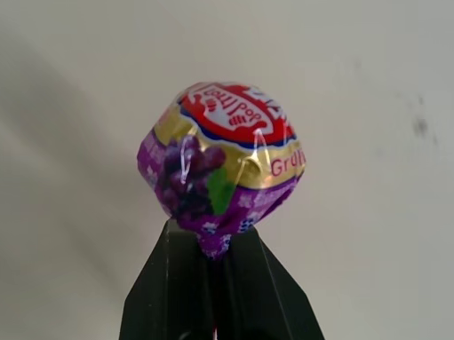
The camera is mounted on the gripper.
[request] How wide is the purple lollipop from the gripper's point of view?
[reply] 31 mm.
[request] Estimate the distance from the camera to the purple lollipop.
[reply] 62 mm.
